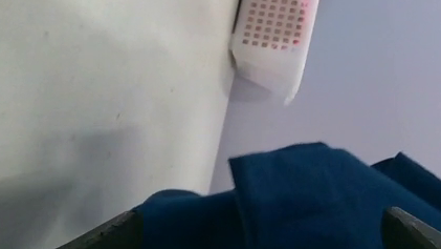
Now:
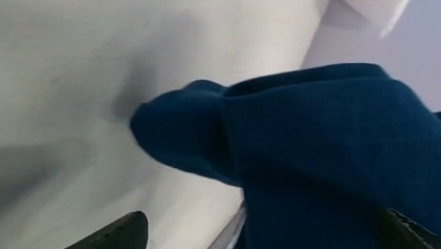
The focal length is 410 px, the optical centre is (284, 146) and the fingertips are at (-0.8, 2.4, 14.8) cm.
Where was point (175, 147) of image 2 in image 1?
out of view
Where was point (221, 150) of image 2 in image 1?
[210, 242]
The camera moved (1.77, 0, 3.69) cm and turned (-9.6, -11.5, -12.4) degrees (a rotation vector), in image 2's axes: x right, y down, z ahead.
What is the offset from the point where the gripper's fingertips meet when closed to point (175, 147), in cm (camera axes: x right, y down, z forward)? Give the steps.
Same point in image 1: out of view, so can't triangulate
Depth: about 16.5 cm
Right of the camera = (x - centre x) * depth / focal length = (175 - 284) * 16.5 / 410 = -4.4 cm
Down from the camera = (y - centre y) * depth / focal length = (147 - 146) * 16.5 / 410 = 0.0 cm
From the fingertips = (right, down, depth) - fingertips = (-4.4, 0.0, 16.5) - (-0.8, 2.4, 14.8) = (-3.6, -2.4, 1.7) cm
Between the fingers? no
